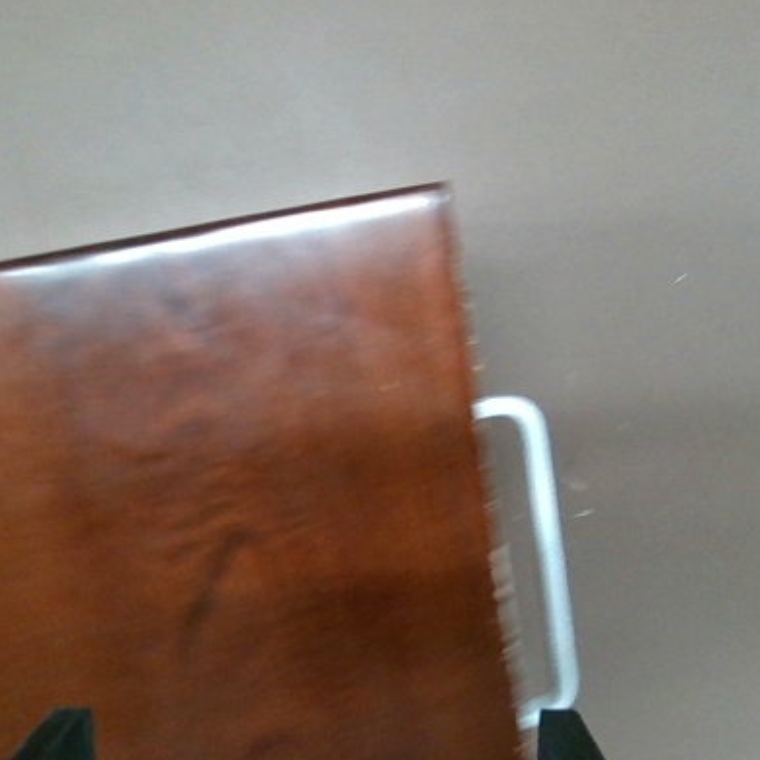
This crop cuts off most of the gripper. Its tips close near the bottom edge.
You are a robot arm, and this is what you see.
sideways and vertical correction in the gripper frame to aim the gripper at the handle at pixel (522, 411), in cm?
right: 11.6, then up: 6.1
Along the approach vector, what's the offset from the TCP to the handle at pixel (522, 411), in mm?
342
